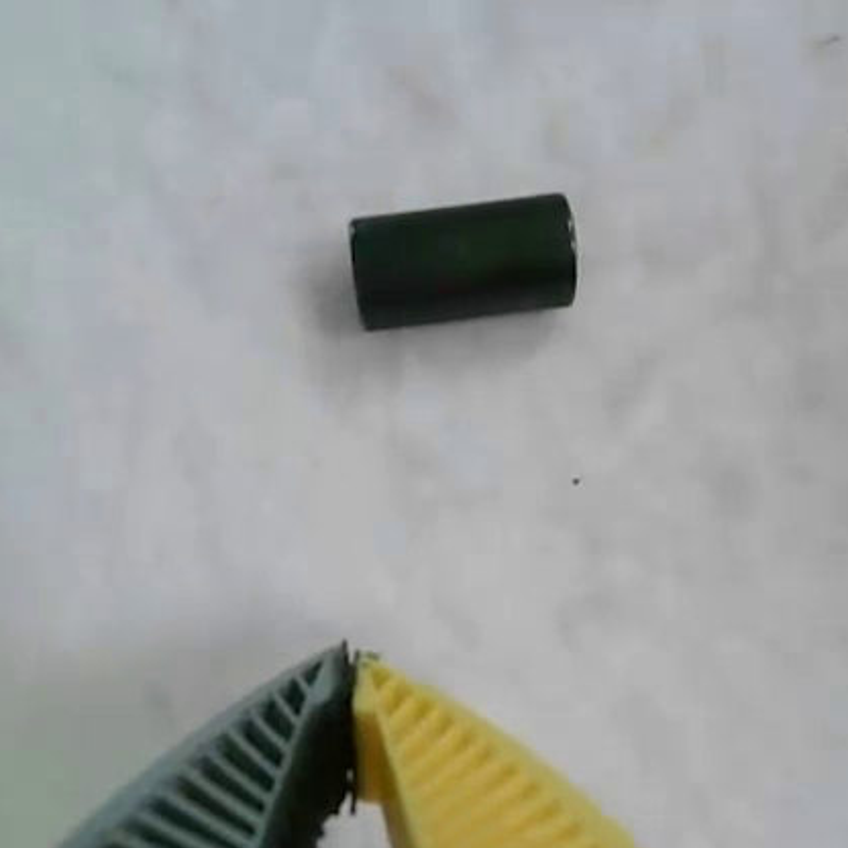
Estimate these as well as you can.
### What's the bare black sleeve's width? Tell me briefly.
Best guess: 1.7 cm.

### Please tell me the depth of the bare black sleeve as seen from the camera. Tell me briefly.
Estimated at 14.1 cm.

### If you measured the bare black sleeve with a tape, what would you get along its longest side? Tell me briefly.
Probably 3.4 cm.

